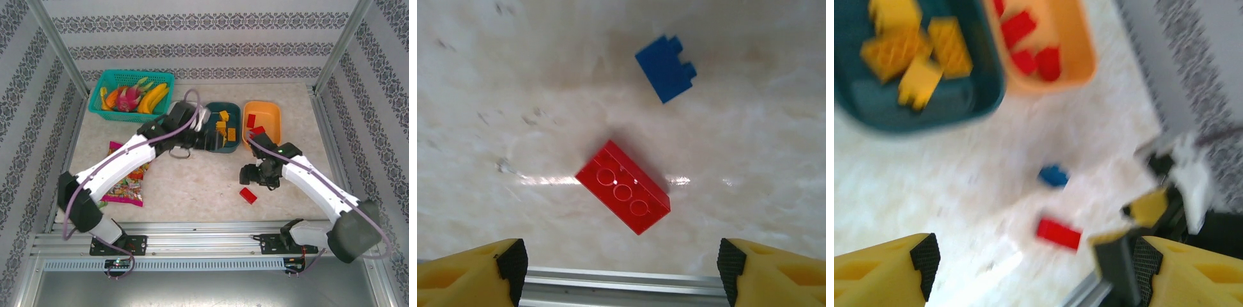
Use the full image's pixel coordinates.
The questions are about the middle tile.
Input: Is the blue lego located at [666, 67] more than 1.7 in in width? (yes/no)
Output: no
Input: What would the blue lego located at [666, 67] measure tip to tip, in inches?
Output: Looks like 1.2 in.
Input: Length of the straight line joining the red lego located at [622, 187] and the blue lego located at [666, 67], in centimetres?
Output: Somewhere around 8.1 cm.
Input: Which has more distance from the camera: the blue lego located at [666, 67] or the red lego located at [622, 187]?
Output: The red lego sits farther back.
